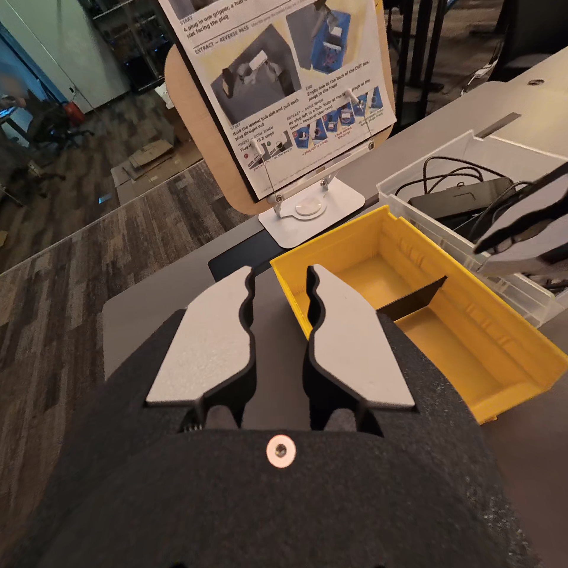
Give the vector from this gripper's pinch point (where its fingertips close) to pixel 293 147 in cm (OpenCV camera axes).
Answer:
(1.6, -21.5, 24.6)

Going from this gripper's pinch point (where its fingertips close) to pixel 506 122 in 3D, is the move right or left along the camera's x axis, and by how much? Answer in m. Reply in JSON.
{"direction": "right", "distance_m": 0.534}

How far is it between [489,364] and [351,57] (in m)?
0.484

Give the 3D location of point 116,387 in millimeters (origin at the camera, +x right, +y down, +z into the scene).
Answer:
(-46, 28, 65)

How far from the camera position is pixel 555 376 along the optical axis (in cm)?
23.6

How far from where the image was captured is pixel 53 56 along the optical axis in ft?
14.911

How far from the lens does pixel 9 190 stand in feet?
11.714

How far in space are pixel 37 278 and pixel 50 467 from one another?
1736mm

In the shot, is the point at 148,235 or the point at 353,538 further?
the point at 148,235

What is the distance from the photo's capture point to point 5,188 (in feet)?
11.603

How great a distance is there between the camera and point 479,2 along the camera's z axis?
284.1 cm

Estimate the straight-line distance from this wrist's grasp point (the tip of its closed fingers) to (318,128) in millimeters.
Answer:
355

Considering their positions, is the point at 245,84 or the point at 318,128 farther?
the point at 318,128

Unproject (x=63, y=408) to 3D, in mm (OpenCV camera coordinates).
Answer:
(-1205, 684, 1304)

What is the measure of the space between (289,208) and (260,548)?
1.957 feet

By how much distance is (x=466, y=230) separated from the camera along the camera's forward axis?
365mm

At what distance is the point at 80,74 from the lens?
15.823 feet

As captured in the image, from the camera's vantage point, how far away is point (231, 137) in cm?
35.8

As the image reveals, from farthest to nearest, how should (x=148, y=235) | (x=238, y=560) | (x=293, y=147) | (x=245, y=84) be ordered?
(x=148, y=235) > (x=293, y=147) > (x=245, y=84) > (x=238, y=560)

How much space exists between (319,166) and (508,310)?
1.102 feet

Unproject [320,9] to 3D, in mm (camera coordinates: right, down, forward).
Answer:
(50, -380, 329)

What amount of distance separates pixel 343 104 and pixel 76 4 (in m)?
7.160

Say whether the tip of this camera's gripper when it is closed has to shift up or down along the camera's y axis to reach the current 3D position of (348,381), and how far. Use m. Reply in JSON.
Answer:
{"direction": "down", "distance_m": 0.036}

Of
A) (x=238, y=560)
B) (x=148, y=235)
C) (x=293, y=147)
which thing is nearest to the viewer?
(x=238, y=560)

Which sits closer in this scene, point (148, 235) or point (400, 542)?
point (400, 542)

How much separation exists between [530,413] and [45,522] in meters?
0.426

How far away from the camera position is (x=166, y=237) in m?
1.932
